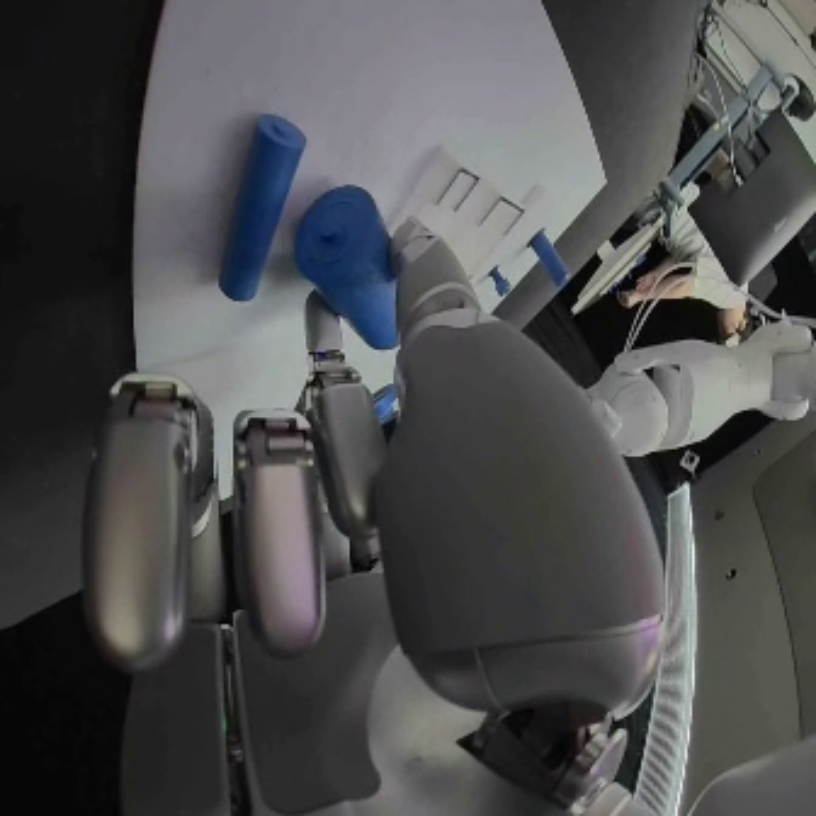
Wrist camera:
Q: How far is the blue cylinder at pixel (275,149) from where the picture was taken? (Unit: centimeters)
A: 7.2 centimeters
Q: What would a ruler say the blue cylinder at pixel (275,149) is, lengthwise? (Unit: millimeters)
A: 50 millimeters
